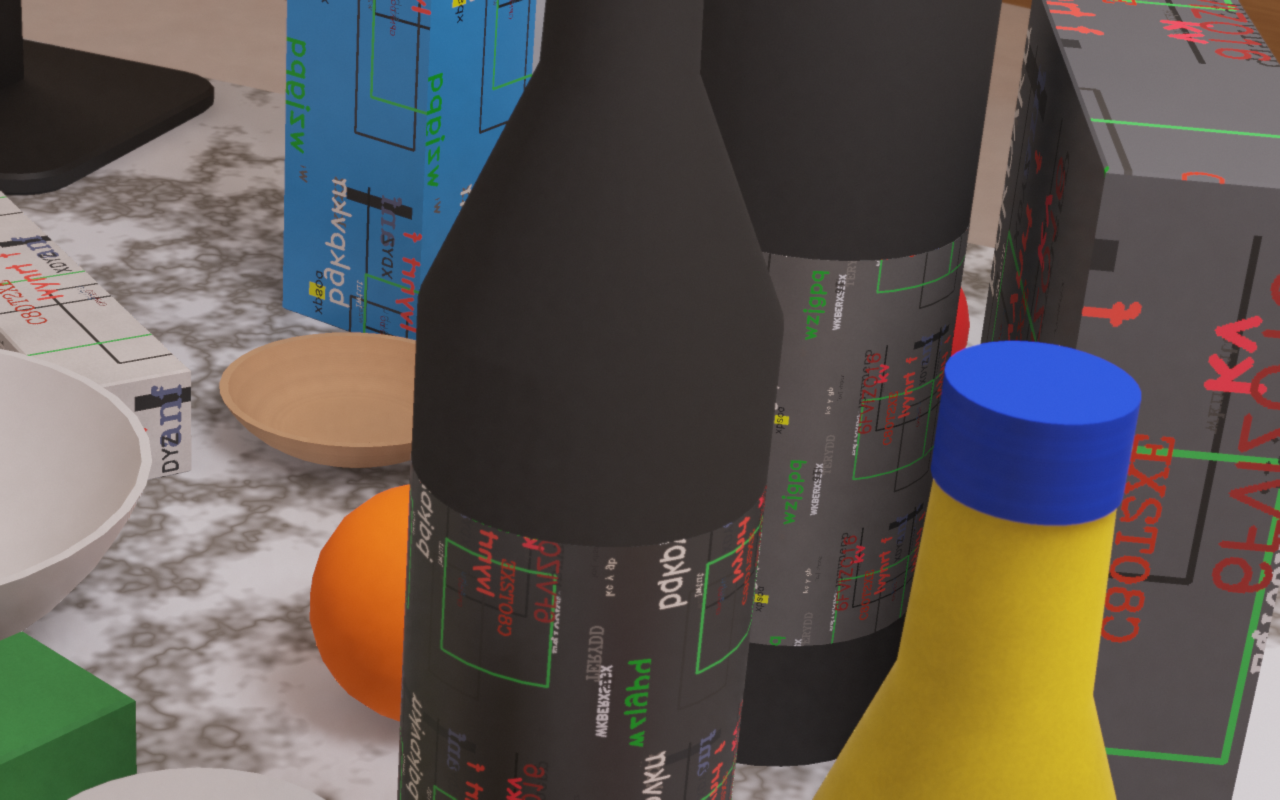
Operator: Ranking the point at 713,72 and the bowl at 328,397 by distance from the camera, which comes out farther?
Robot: bowl at 328,397
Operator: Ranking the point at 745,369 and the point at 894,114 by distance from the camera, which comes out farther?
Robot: point at 894,114
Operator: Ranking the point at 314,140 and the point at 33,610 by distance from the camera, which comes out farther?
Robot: point at 314,140
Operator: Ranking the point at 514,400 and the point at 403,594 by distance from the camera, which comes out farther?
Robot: point at 403,594
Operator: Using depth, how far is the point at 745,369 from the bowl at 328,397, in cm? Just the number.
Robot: 41.1
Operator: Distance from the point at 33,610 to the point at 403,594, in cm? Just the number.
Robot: 10.5
